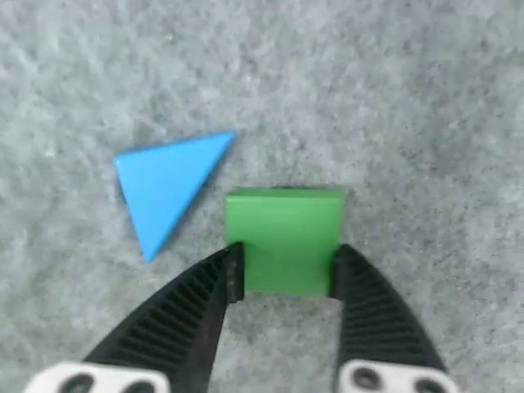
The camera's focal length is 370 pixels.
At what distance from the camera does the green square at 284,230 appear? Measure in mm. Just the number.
112
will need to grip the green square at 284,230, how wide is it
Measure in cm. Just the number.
3.5
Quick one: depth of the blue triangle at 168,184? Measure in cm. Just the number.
10.5
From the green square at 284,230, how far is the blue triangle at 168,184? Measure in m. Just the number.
0.037
